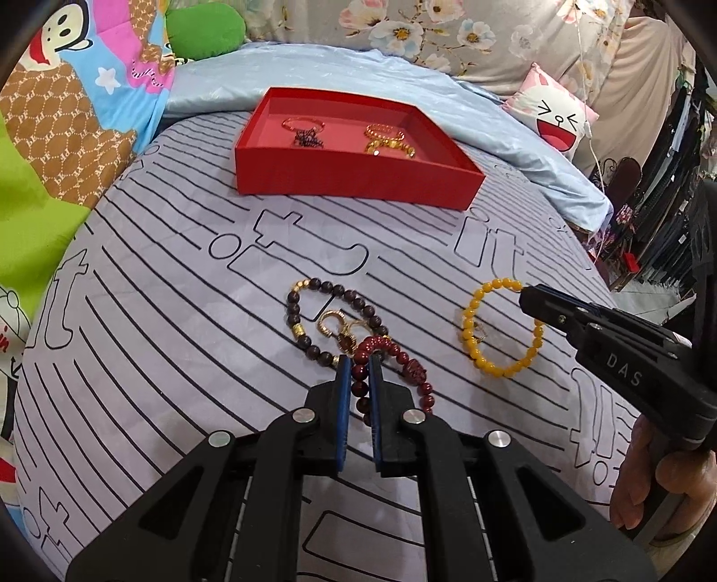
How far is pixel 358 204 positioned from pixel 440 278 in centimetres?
10.0

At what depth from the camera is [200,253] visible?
0.178 meters

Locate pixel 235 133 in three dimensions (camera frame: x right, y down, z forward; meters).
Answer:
(-0.167, -0.214, 0.302)

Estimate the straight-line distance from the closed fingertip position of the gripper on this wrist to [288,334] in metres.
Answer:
0.052

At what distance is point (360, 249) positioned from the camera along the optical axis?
0.693 ft

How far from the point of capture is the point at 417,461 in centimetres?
6.3

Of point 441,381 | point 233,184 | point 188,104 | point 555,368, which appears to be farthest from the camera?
point 188,104

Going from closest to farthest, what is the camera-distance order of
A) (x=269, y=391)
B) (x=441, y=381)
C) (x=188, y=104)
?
(x=269, y=391) → (x=441, y=381) → (x=188, y=104)

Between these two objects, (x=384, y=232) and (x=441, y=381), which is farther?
(x=384, y=232)

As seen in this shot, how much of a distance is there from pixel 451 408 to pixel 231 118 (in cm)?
45.5

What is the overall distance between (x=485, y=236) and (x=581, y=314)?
173 mm

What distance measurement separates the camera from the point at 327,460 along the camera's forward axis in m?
0.063

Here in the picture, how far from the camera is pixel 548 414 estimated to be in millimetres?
158

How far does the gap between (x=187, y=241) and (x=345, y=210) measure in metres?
0.137

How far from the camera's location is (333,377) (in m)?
0.151

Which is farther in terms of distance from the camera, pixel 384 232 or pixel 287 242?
pixel 384 232

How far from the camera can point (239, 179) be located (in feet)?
0.685

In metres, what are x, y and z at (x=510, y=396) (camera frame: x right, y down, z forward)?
(0.107, 0.075, 0.164)

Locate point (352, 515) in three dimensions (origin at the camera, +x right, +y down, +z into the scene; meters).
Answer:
(-0.003, 0.114, 0.105)

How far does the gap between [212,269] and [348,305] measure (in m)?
0.099

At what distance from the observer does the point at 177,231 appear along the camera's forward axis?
18.5 cm

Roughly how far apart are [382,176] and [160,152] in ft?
0.918

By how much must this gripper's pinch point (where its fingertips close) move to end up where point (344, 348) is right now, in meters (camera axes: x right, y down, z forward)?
(-0.008, 0.000, 0.031)

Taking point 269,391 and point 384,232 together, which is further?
point 384,232

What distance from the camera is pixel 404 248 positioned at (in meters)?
0.223

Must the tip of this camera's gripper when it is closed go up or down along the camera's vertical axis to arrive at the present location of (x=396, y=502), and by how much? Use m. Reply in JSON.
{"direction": "down", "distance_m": 0.077}

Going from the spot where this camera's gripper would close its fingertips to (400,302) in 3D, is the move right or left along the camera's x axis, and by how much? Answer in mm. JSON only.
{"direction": "right", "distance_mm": 30}
